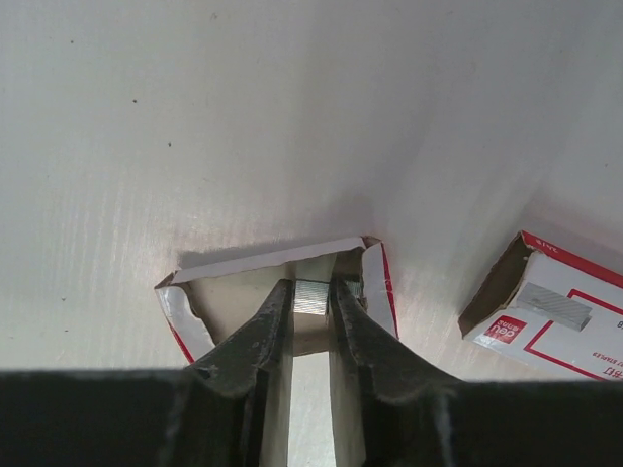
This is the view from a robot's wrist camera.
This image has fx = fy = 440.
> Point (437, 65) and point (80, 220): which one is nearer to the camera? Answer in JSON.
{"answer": "point (437, 65)"}
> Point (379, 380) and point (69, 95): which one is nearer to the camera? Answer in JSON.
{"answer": "point (379, 380)"}
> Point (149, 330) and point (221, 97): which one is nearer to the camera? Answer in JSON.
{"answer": "point (221, 97)"}
